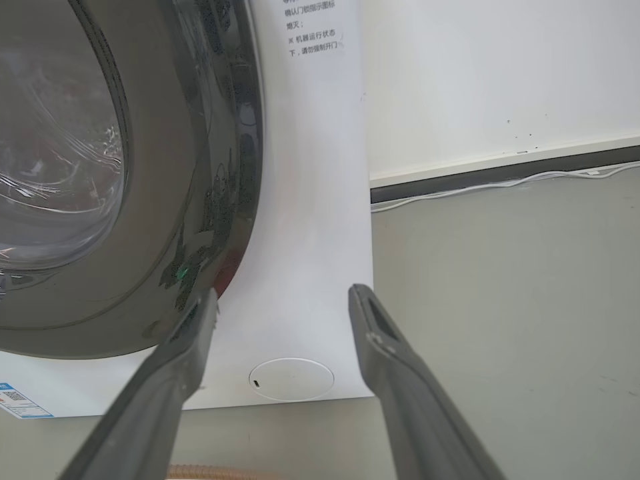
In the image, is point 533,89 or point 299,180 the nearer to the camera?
point 299,180

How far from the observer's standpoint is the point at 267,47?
0.497ft

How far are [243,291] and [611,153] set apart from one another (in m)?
0.776

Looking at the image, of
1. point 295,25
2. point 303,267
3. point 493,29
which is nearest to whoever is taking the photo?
point 295,25

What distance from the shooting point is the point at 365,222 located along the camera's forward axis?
0.218 metres

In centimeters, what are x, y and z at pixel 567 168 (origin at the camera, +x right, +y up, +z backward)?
(47.6, 13.9, -68.1)

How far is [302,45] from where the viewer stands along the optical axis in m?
0.154

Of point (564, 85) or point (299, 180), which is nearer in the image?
point (299, 180)

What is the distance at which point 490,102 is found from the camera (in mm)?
582

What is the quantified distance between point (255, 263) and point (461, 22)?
50.2cm

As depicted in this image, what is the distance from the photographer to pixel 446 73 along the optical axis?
54.2 cm

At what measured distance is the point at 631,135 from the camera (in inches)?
26.06

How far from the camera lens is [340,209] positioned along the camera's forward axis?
0.210m

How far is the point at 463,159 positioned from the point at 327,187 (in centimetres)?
52.7

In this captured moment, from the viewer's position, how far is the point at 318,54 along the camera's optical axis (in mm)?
157

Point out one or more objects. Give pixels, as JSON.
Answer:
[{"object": "cable", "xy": [501, 185]}]

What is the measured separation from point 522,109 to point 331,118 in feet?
1.855

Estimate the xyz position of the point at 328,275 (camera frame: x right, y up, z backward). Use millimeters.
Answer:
(6, -26, -243)
